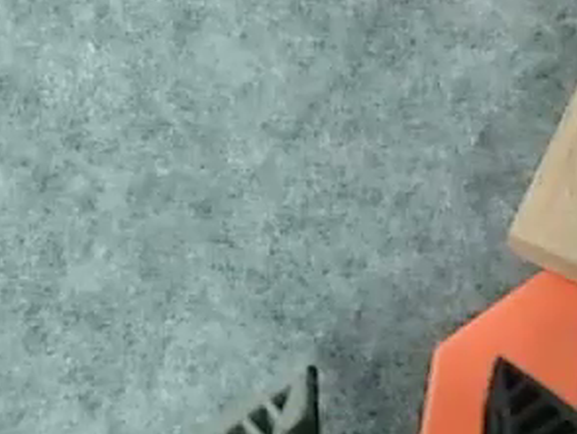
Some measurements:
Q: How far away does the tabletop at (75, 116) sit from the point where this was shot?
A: 7.1in.
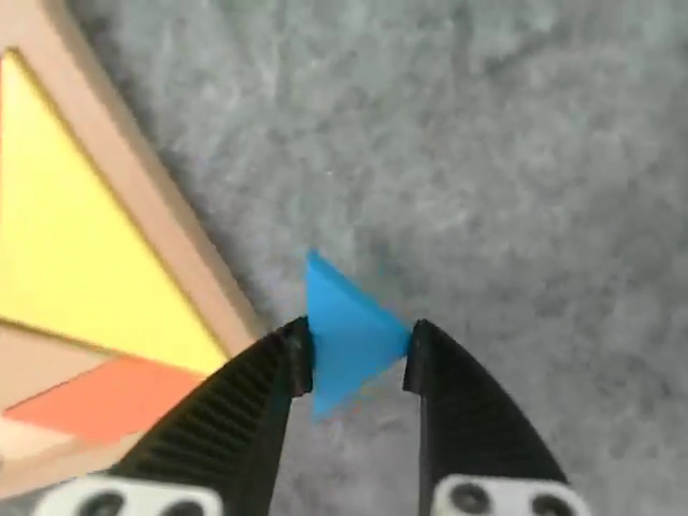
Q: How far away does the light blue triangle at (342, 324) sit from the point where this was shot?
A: 4.9in.
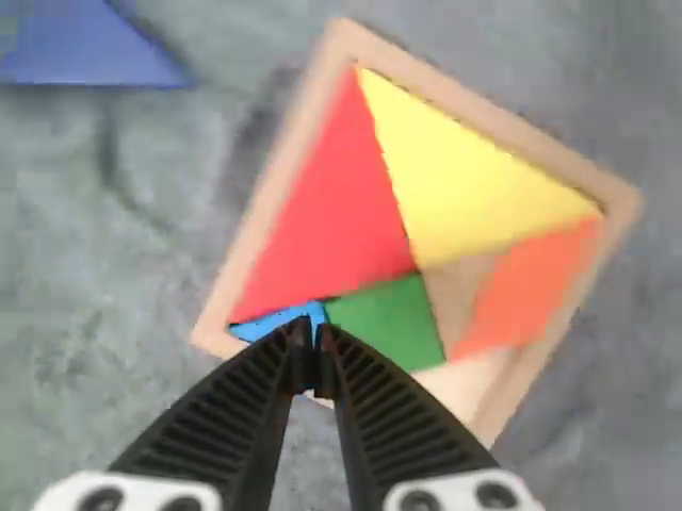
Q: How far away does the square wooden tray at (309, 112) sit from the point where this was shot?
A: 6.2in.
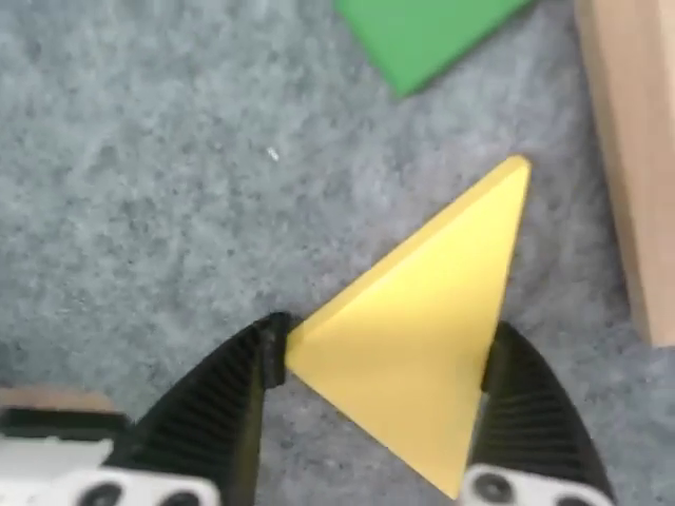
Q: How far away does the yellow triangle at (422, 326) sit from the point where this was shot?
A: 4.2in.
